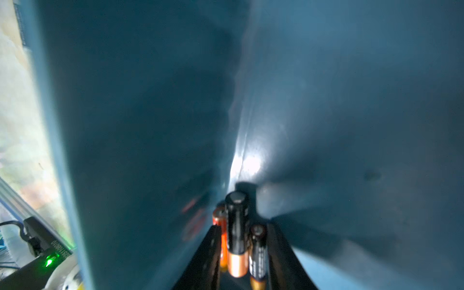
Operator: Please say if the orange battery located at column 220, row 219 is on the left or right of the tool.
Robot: left
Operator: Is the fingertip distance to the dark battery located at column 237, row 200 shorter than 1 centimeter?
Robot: No.
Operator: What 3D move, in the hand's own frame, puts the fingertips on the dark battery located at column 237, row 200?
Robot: Left: 0.2 inches, up: 0.8 inches, forward: 0.2 inches.
